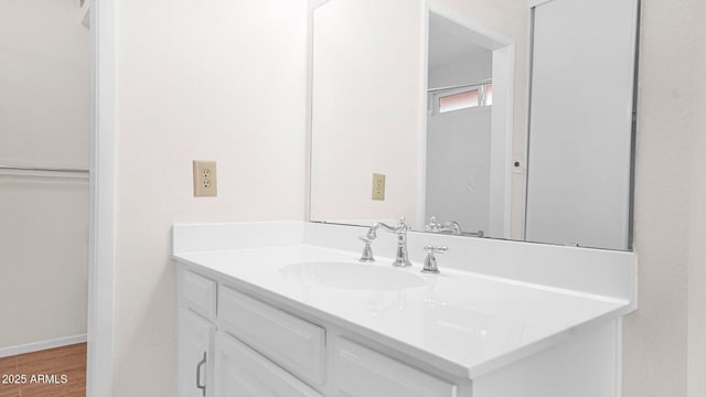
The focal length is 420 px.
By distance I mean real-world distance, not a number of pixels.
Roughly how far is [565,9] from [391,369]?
0.87m

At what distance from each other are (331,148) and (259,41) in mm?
493

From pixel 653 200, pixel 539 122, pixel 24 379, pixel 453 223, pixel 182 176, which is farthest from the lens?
pixel 24 379

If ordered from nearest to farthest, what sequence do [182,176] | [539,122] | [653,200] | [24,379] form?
[653,200]
[539,122]
[182,176]
[24,379]

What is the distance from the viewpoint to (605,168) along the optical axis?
0.90m

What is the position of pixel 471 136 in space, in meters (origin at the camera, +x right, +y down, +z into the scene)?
(0.33, -0.17, 1.18)

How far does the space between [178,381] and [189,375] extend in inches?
4.6

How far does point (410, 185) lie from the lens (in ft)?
4.49

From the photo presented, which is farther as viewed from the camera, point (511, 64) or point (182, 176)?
point (182, 176)

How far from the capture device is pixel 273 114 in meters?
1.68

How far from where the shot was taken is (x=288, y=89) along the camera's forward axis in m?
1.72

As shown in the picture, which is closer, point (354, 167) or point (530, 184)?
point (530, 184)

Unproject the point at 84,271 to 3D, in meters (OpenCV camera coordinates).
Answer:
(-1.72, 0.47, 2.71)

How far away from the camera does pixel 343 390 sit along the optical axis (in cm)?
73

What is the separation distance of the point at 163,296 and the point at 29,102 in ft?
6.27

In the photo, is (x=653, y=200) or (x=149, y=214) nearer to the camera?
(x=653, y=200)

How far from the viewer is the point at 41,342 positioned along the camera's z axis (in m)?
2.56

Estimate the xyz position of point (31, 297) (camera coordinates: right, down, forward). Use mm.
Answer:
(-1922, 590, 2525)

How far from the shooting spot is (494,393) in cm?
58

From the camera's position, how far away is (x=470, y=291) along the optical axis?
0.94 metres

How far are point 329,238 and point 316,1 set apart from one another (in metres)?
0.98

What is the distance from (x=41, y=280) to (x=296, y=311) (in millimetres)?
2461

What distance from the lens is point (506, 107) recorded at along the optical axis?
3.51ft
